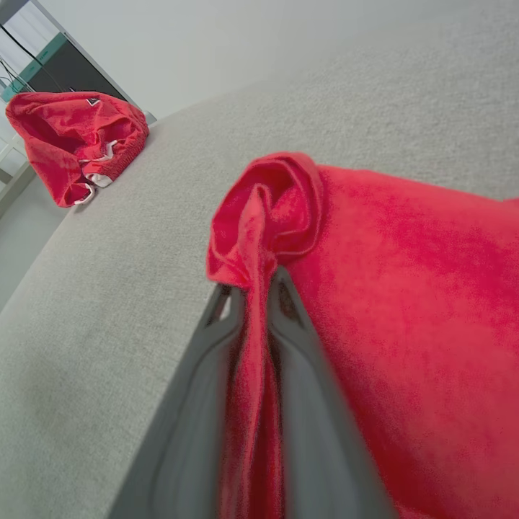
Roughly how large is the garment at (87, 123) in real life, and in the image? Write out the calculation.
Actual size ≈ 14.7 cm
Endpoints: (29, 162), (123, 100)
Size in the image = √((123 − 29)² + (162 − 100)²) = 113 px
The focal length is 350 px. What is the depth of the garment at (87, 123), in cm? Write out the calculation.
Depth = focal length × actual size ÷ size in the image = 350 × 14.7 ÷ 113 = 45.5 cm
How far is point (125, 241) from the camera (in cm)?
32.2
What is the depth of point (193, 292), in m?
0.22
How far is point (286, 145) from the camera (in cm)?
26.0
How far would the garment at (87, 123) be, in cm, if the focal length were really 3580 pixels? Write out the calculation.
Depth = focal length × actual size ÷ size in the image = 3580 × 14.7 ÷ 113 = 465.7 cm
